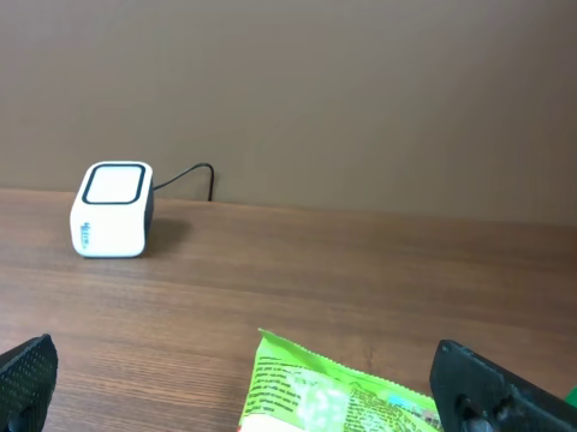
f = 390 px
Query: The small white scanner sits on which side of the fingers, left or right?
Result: Left
